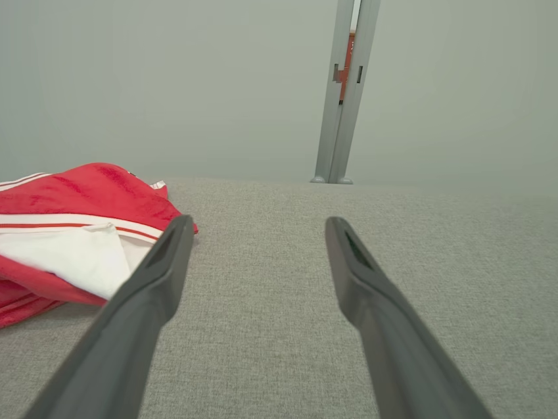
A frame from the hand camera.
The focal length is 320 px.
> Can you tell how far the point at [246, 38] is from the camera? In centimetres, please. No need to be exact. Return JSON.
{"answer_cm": 64}
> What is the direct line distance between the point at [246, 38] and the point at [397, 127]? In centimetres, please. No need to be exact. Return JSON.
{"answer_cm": 38}
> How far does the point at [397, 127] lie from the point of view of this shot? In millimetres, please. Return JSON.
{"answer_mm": 751}
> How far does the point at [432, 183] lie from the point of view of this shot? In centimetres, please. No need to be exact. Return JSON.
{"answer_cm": 82}
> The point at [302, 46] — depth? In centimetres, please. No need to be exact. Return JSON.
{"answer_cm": 65}
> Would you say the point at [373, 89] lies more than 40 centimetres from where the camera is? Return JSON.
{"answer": true}
